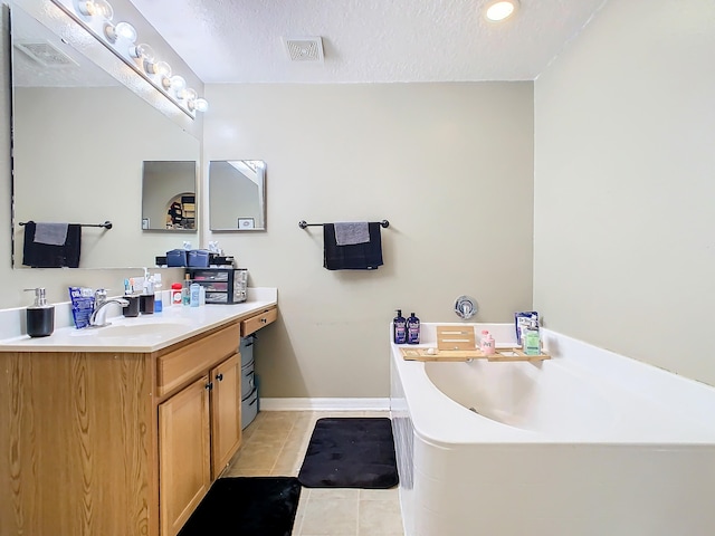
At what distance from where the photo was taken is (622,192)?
1.45 meters

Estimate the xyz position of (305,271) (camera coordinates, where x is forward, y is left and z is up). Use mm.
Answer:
(2393, 378, -28)

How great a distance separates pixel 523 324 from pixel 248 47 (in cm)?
241

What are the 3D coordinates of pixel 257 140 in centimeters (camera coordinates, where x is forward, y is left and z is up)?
(239, 73, 93)

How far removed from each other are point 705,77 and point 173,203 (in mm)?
2533

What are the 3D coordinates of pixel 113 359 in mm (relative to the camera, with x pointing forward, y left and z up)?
(1059, 785, -293)

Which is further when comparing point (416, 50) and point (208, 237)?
point (208, 237)

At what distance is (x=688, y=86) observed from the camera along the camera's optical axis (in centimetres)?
115

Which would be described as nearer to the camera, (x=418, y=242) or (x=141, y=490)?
(x=141, y=490)

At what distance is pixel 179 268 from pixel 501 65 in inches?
98.8

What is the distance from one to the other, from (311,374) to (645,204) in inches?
83.4

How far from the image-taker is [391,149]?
7.75 feet

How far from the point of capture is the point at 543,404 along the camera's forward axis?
68.7 inches

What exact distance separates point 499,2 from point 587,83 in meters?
0.60

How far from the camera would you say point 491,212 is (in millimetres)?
2342

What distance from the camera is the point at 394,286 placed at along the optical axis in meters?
2.37

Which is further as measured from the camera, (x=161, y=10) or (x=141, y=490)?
(x=161, y=10)

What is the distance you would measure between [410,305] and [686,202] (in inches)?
59.9

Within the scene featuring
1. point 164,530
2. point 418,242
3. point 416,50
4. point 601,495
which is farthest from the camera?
point 418,242

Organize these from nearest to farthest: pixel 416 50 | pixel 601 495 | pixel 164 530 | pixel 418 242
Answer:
pixel 601 495 → pixel 164 530 → pixel 416 50 → pixel 418 242

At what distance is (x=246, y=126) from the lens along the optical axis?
2389 millimetres

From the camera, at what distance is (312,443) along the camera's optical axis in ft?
6.47

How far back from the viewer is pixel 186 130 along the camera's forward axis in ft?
7.24
